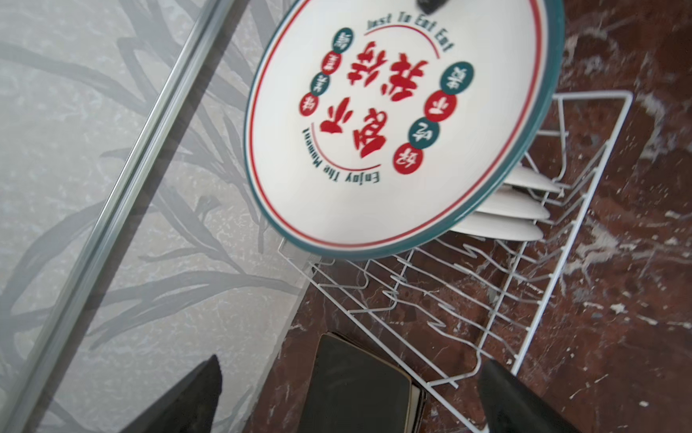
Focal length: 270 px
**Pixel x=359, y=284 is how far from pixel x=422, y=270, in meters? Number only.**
0.138

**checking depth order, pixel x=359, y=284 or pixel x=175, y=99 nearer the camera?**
pixel x=175, y=99

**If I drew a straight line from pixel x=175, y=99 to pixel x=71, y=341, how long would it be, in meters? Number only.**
0.399

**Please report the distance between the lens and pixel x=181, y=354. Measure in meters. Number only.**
0.538

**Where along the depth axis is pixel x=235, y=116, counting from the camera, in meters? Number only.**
0.503

